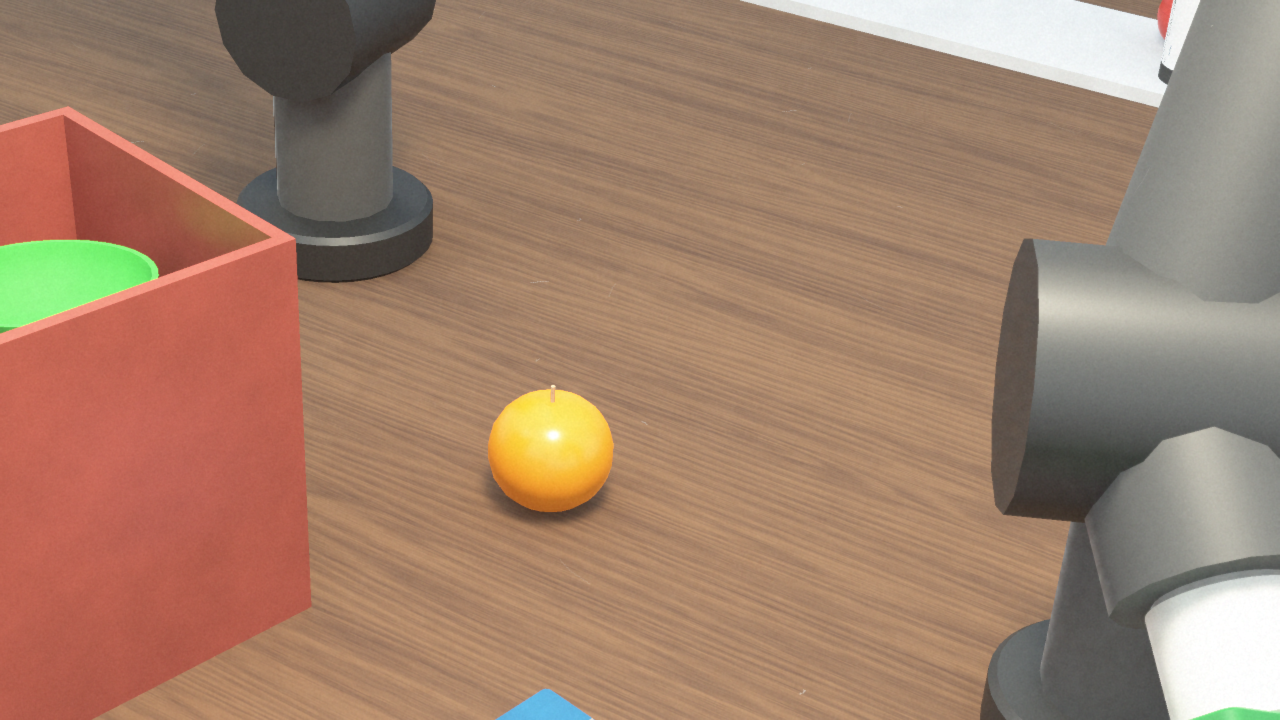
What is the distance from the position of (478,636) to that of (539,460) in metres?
0.111

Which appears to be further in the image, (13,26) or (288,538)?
(13,26)

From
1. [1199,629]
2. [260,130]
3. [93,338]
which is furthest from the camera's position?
[260,130]

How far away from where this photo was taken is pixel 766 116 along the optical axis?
1.605 m

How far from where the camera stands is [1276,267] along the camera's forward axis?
579 mm

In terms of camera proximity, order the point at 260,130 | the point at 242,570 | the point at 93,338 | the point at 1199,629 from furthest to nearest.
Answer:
the point at 260,130
the point at 242,570
the point at 93,338
the point at 1199,629

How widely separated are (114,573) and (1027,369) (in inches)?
19.28

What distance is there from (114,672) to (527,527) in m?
0.255

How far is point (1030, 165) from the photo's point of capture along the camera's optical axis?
154.8 cm

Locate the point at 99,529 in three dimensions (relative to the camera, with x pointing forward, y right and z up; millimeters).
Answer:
(876, -251, -79)

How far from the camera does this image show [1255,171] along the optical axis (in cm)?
57.8

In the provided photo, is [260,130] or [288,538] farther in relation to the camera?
[260,130]

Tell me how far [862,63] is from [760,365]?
0.562m

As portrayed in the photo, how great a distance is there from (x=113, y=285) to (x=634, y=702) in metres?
0.337

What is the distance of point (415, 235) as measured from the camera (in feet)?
4.359

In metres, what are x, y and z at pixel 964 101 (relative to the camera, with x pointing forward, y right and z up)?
(1.658, 0.285, 0.227)

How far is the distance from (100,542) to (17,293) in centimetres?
15.2

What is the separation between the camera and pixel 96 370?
83.8 centimetres

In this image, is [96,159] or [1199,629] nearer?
[1199,629]

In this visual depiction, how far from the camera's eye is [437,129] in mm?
1545

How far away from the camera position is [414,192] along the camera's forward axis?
1.362 m

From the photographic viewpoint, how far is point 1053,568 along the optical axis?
1071 mm

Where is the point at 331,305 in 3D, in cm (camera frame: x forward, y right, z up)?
(128.5, -21.0, 3.7)
